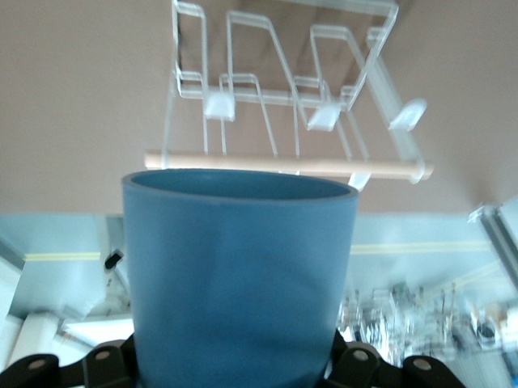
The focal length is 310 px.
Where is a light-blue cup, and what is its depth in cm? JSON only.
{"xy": [238, 254], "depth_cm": 7.4}
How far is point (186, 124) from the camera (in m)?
0.430
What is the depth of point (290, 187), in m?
0.142
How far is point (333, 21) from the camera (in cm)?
32.9
